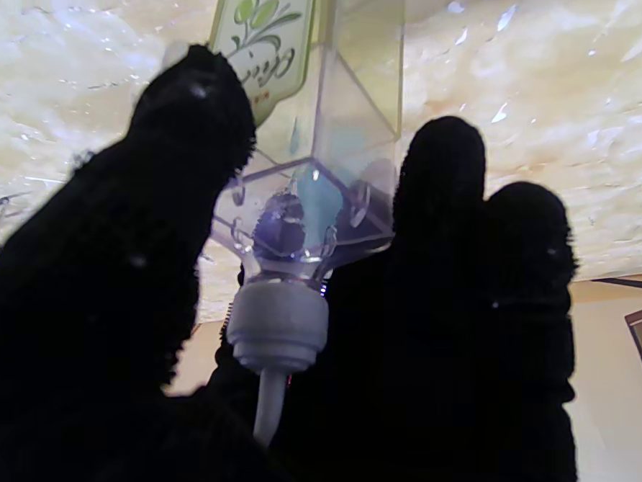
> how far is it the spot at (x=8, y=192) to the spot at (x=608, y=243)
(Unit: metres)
0.468 metres.
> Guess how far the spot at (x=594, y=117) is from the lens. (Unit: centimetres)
20.4 centimetres.
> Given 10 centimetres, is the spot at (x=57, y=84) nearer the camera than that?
Nope.
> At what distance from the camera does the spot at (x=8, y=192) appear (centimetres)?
25.8 centimetres.
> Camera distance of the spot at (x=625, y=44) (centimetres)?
16.6 centimetres.
